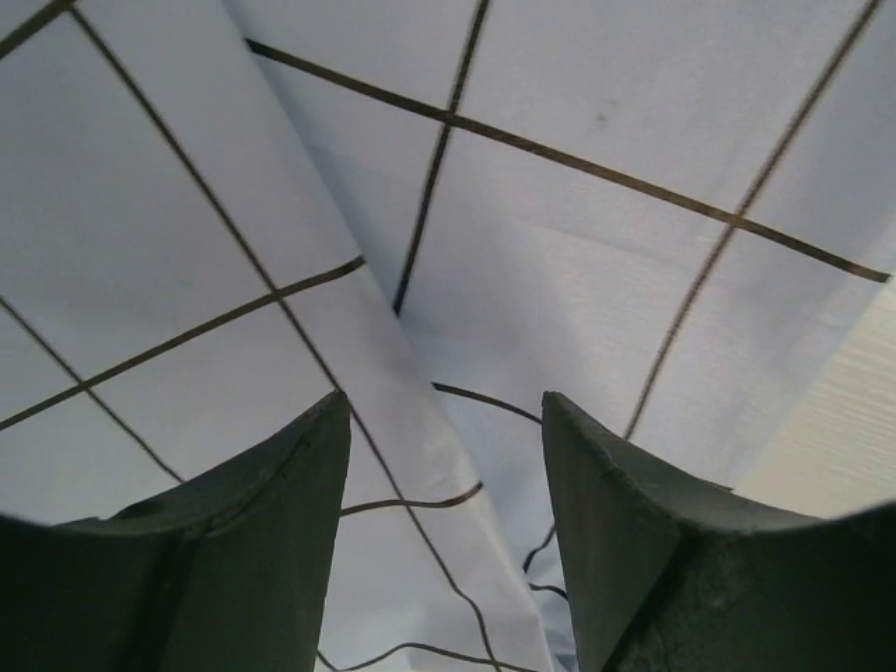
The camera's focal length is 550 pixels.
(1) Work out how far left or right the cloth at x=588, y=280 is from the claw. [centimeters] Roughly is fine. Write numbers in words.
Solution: Right by four centimetres
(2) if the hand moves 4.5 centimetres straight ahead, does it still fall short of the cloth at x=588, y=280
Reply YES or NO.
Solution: NO
